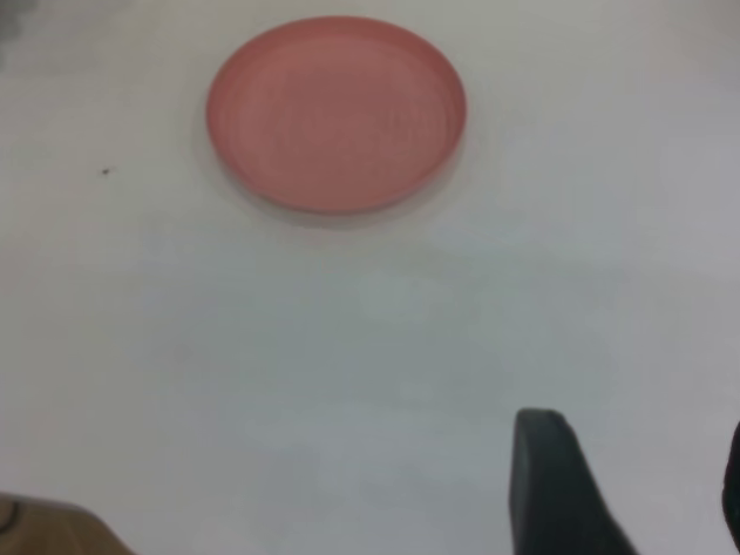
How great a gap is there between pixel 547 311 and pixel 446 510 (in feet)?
0.50

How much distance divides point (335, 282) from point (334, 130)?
0.446ft

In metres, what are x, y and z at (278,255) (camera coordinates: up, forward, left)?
(0.016, 0.510, 0.066)

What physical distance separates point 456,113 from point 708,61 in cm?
23.1

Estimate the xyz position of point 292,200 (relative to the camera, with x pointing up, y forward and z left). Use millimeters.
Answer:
(57, 527, 57)

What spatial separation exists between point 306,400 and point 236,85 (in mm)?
277

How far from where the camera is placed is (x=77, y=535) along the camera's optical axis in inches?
16.01

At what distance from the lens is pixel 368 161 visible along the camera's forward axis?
54.8 cm

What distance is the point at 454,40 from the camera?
62.7 centimetres

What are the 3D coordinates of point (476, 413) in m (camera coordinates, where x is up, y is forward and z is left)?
(-0.086, 0.449, -0.067)

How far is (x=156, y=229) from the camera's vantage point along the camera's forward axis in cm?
52.0

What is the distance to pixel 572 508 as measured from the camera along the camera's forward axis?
93 millimetres

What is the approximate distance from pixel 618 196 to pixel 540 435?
46.3 centimetres

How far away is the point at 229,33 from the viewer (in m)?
0.63

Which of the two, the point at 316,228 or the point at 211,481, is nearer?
the point at 211,481

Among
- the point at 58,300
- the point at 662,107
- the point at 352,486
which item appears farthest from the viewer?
the point at 662,107

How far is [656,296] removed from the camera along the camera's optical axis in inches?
19.51

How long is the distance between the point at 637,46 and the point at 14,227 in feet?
1.72

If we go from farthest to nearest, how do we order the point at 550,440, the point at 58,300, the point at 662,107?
the point at 662,107
the point at 58,300
the point at 550,440

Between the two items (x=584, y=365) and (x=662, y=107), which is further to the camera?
(x=662, y=107)

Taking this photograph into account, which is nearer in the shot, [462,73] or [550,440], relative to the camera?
[550,440]

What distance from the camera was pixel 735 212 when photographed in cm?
53.3

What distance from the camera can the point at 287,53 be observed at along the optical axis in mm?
606
